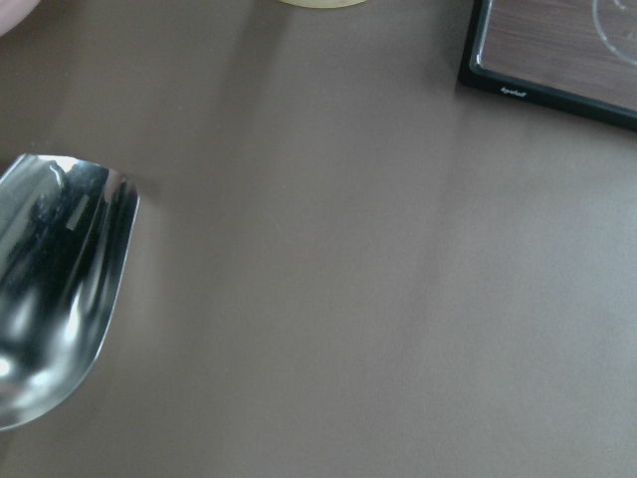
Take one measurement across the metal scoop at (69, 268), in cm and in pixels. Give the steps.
Physical size ~ 12.9 cm
Opposite edges: (69, 157), (69, 394)
Apparent size = 394 - 157 = 237 px
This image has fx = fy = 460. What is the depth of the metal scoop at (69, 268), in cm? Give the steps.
Distance = focal length * physical size / apparent size = 460 * 12.9 / 237 = 25.0 cm
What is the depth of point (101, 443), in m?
0.257
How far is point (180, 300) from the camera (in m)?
0.269
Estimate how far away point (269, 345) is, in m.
0.269
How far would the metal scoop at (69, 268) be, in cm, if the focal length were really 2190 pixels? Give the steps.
Distance = focal length * physical size / apparent size = 2190 * 12.9 / 237 = 119.2 cm
